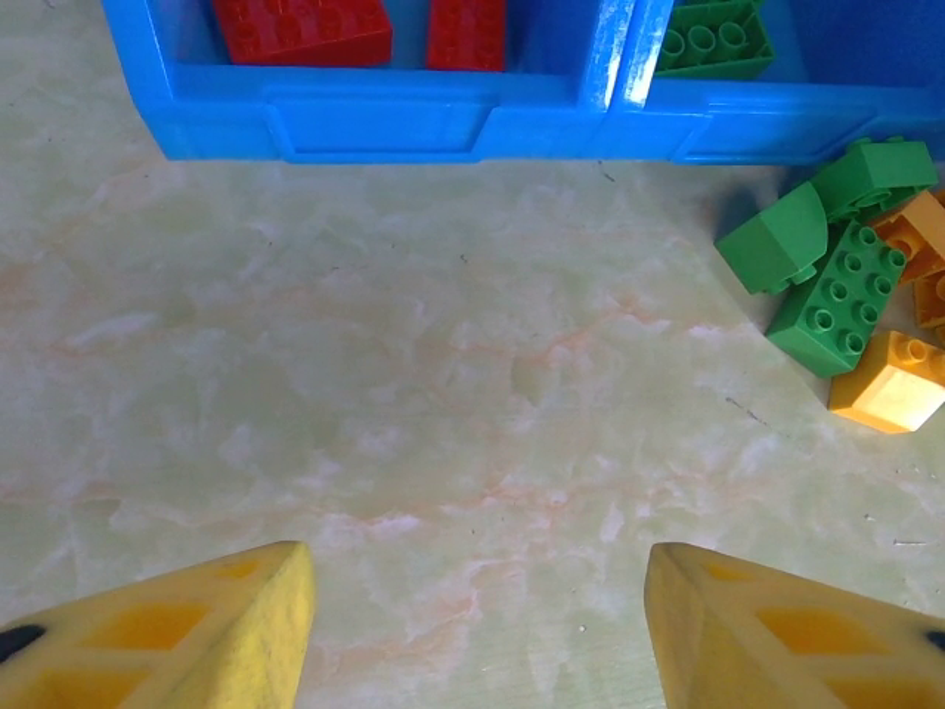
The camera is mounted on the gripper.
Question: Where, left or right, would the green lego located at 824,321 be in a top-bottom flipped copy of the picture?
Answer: Right.

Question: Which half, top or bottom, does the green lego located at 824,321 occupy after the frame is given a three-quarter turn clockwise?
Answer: Top.

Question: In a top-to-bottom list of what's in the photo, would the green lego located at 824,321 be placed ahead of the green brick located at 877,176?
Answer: No.

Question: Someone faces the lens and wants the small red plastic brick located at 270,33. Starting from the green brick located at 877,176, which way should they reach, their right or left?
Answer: Right.

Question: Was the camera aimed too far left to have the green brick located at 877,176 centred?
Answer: Yes.

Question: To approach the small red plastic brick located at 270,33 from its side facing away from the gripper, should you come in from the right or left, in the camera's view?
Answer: Left.

